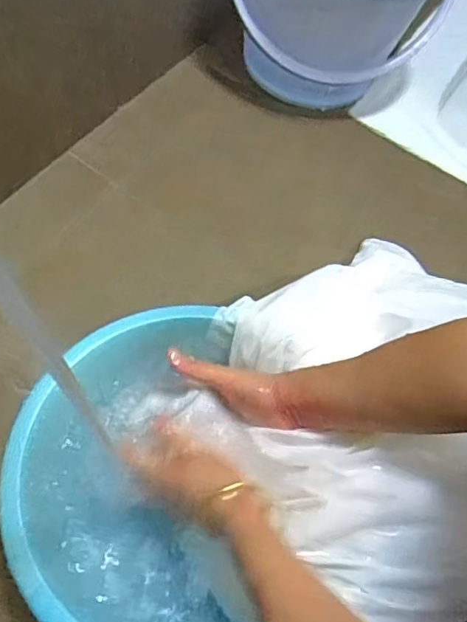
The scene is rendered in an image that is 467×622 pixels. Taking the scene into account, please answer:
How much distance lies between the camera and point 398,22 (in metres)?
0.809

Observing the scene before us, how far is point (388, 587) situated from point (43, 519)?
1.046 feet

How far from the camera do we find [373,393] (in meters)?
0.457

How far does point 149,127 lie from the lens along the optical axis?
87.1cm

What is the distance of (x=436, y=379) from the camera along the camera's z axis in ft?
1.388

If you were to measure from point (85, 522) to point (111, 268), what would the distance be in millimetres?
355

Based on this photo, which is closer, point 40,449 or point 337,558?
point 337,558

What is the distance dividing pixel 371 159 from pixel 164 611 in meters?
0.715

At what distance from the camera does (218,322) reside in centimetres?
58.6

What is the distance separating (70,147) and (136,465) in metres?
0.500

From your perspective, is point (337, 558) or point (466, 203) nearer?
point (337, 558)

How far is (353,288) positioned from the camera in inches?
26.42

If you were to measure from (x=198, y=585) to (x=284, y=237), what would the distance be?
0.508 m

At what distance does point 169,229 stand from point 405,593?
552 millimetres

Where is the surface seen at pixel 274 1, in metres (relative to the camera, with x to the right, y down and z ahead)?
(0.054, -0.417, 0.808)

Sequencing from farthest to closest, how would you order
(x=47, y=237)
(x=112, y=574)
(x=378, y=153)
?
(x=378, y=153) → (x=47, y=237) → (x=112, y=574)

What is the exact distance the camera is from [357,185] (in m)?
0.896

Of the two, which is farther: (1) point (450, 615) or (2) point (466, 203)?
(2) point (466, 203)

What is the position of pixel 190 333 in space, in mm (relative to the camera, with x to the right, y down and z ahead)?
(-45, 25, 589)

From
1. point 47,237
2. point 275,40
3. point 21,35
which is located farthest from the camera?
point 275,40

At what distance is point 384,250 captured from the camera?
0.776 meters

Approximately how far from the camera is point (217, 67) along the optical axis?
3.120 ft

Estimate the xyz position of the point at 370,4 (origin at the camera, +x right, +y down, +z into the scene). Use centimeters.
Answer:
(17.6, -39.5, 77.6)
